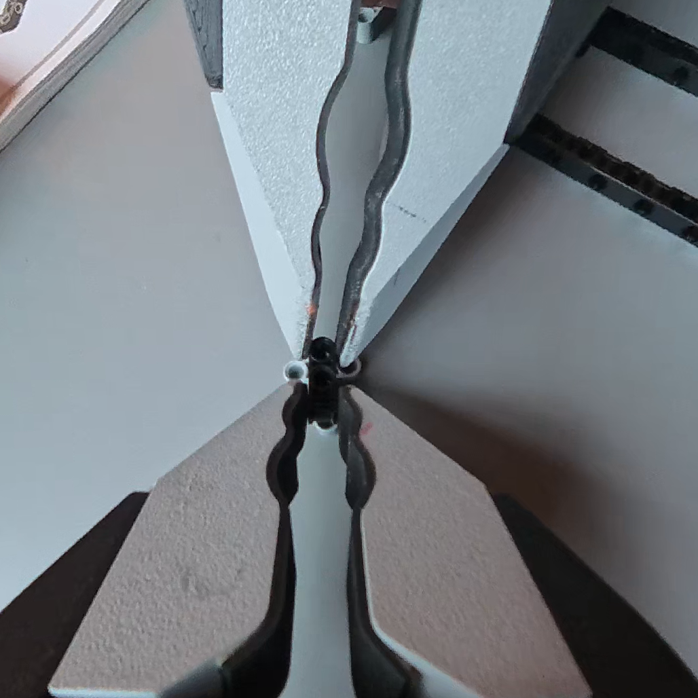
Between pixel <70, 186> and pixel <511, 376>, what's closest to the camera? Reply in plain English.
Pixel <511, 376> is closest.
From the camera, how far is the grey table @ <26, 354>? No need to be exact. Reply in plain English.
Approximately 179 millimeters.
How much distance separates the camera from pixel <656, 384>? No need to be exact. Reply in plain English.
Its depth is about 165 millimeters.
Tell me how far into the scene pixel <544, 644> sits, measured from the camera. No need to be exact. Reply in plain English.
Around 65 millimeters.
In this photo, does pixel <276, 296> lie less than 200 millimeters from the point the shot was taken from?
yes
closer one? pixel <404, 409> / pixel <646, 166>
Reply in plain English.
Pixel <404, 409> is in front.
